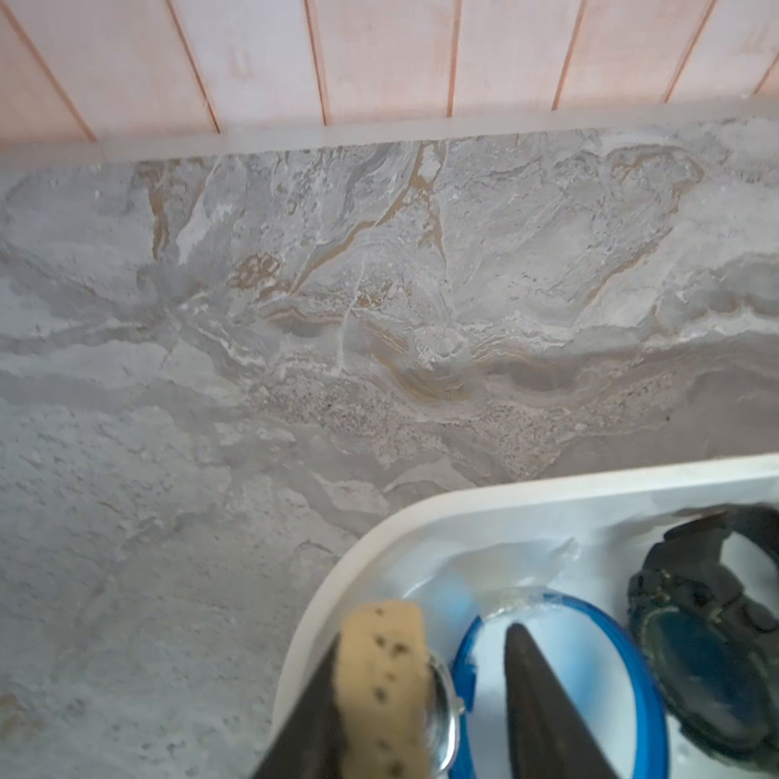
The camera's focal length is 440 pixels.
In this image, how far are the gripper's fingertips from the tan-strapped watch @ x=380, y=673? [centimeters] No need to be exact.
around 2 cm

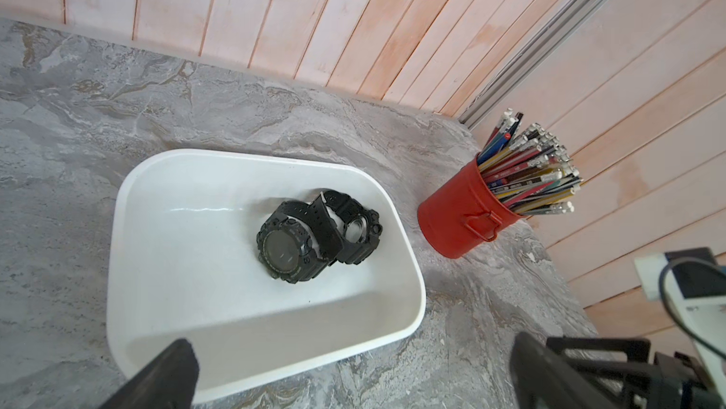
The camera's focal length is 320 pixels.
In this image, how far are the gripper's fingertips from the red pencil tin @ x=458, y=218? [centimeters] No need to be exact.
around 33 cm

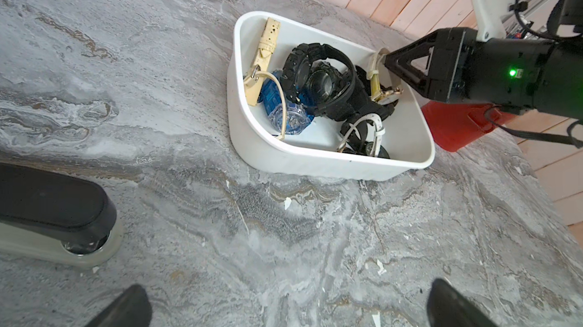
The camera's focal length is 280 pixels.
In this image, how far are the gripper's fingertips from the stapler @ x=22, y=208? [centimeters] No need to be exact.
around 14 cm

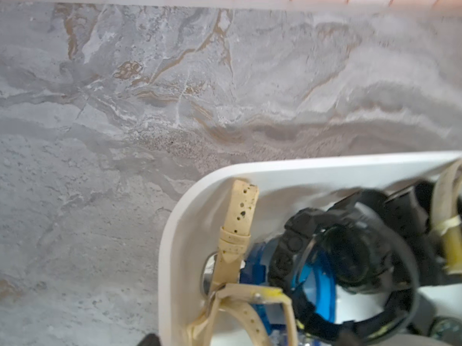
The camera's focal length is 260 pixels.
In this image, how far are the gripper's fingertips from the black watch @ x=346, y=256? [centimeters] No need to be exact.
around 10 cm

